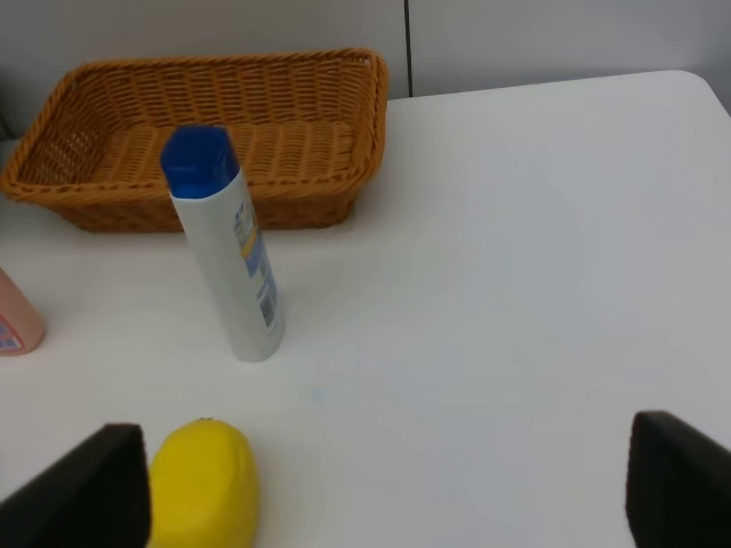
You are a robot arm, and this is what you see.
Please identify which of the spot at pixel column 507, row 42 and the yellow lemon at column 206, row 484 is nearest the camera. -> The yellow lemon at column 206, row 484
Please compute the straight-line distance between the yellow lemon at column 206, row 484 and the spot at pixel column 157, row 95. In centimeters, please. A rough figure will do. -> Around 43 centimetres
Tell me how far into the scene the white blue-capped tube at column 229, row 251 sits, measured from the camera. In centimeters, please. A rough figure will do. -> Around 39 centimetres
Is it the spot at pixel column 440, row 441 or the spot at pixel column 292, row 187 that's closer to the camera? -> The spot at pixel column 440, row 441
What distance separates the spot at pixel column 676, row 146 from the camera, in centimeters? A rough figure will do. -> Around 58 centimetres
